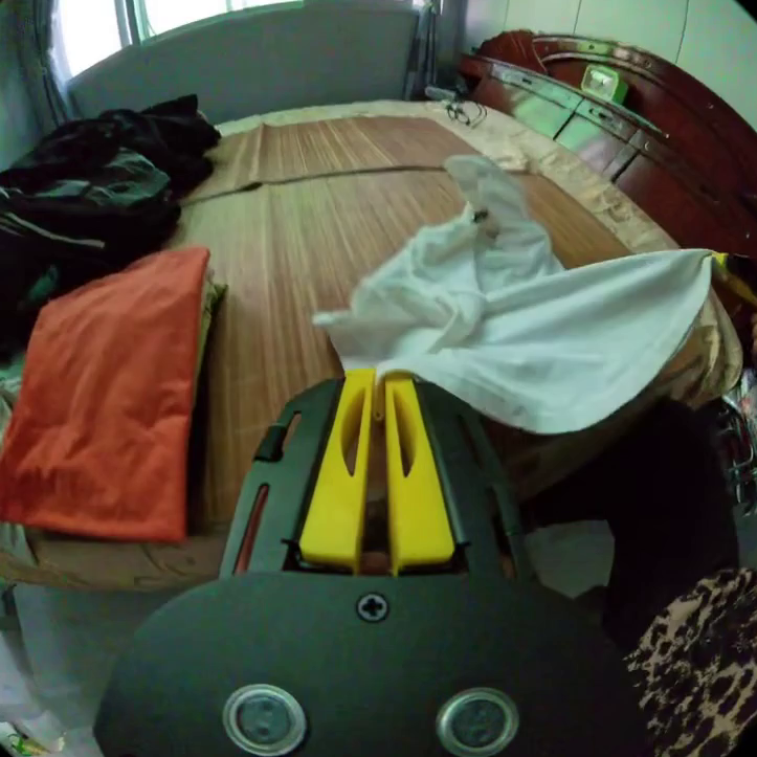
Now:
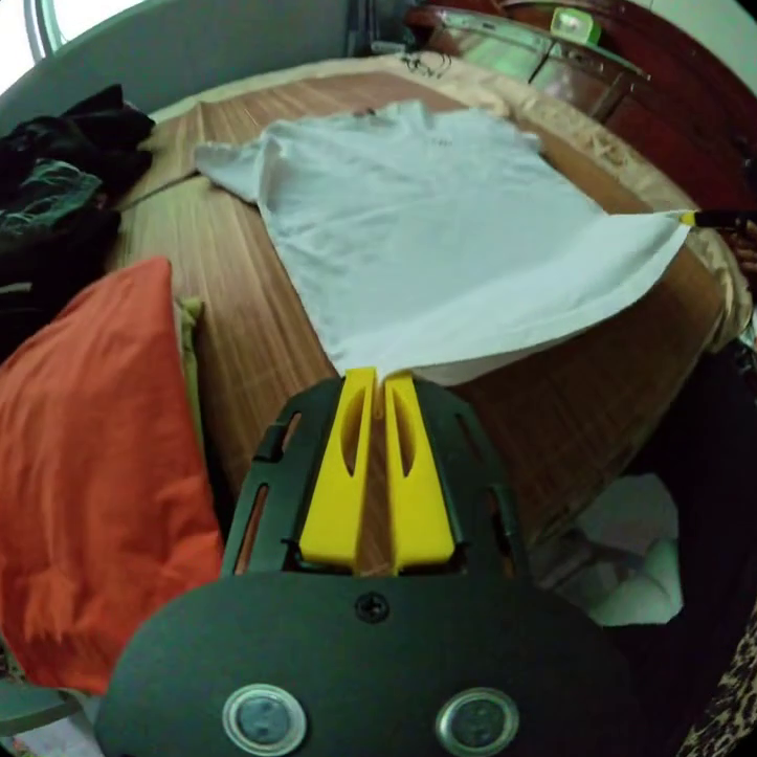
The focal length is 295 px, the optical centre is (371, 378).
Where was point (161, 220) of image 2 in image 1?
[211, 220]
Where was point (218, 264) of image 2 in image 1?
[244, 261]
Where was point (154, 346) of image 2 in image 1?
[185, 300]
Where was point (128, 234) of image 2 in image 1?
[184, 226]
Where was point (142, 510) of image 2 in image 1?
[147, 392]
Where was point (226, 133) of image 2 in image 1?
[276, 157]
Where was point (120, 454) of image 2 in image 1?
[146, 358]
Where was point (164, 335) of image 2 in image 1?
[193, 295]
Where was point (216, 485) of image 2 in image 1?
[200, 399]
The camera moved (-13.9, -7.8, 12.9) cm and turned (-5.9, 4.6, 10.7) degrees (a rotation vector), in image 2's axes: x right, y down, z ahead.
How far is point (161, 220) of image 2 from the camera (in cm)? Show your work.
Same point in image 1: (211, 220)
Lens distortion: too large to triangulate
Estimated depth ≈ 50.6 cm
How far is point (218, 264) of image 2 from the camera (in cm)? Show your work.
Same point in image 1: (244, 261)
Lens distortion: too large to triangulate
Estimated depth ≈ 44.6 cm
